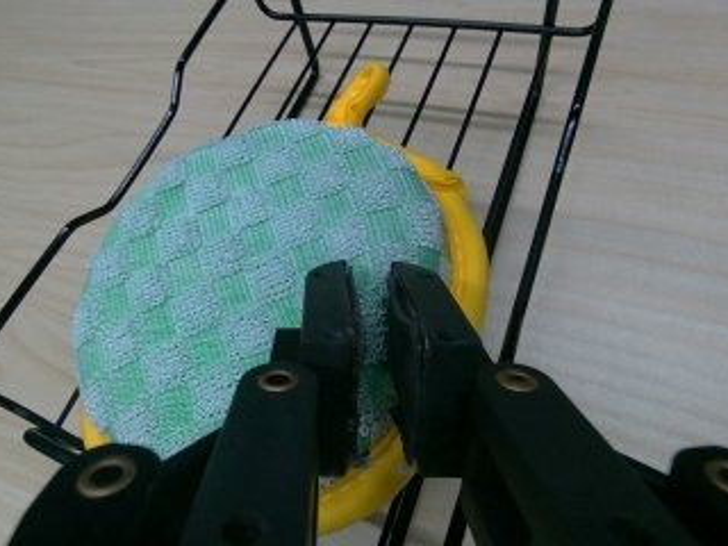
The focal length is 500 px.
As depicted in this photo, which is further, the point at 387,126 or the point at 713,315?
the point at 387,126

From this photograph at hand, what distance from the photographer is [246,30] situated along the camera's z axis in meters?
0.279

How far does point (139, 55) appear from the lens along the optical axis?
29.0cm

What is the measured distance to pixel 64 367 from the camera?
0.198m

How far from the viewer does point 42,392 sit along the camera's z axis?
7.68 inches

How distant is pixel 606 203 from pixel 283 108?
14.9 centimetres

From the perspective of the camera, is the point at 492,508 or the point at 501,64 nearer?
the point at 492,508

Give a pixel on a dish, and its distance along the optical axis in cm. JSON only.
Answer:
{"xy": [462, 258], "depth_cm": 12.6}

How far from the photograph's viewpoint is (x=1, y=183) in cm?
26.2

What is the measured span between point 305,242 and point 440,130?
5.15 inches

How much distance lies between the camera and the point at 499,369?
0.246 feet

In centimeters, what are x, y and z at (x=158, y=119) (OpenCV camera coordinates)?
(-11.2, -8.3, 25.9)

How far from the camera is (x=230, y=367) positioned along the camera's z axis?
9.4cm

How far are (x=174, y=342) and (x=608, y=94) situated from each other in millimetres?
198

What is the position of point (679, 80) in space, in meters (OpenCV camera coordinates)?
(0.125, -0.077, 0.206)

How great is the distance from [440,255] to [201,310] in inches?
2.08

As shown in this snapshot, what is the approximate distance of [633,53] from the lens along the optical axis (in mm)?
217

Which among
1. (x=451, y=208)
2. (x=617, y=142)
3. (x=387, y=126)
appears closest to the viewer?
(x=451, y=208)
